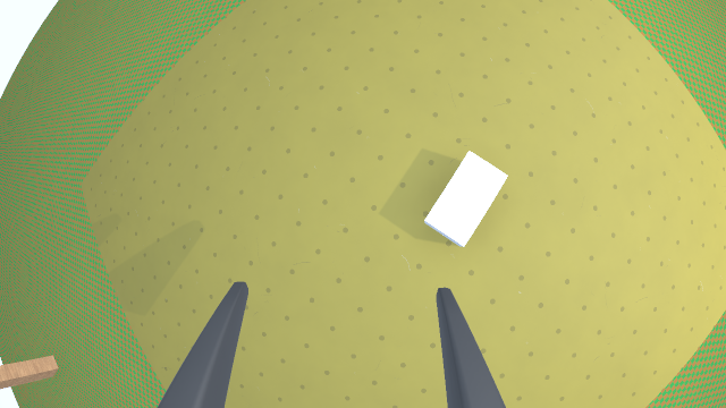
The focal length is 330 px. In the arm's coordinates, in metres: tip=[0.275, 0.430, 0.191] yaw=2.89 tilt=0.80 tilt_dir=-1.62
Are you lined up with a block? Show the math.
Block: at (465, 198)
Where the gripper would land if lowered vertically: (391, 263)
Offset right in the image ≈ 0.074 m
Offset up in the image ≈ 0.062 m
Image right, in the arm's axes = (cos(yaw), sin(yaw)) = (cos(2.89), sin(2.89)) = (-0.969, 0.249)
Image up, in the arm's axes = (-sin(yaw), cos(yaw)) = (-0.249, -0.969)
Move = offset right × image right + offset up × image up = 0.074 × (-0.969, 0.249) + 0.062 × (-0.249, -0.969) = (-0.087, -0.042) m
Goal = tip + move = (0.275, 0.430) + (-0.087, -0.042) = (0.188, 0.388) m
Length of the move = √((-0.087)² + (-0.042)²) = 0.097 m
Lined up (within 0.02 m)? 0.097 ≥ 0.02, so no
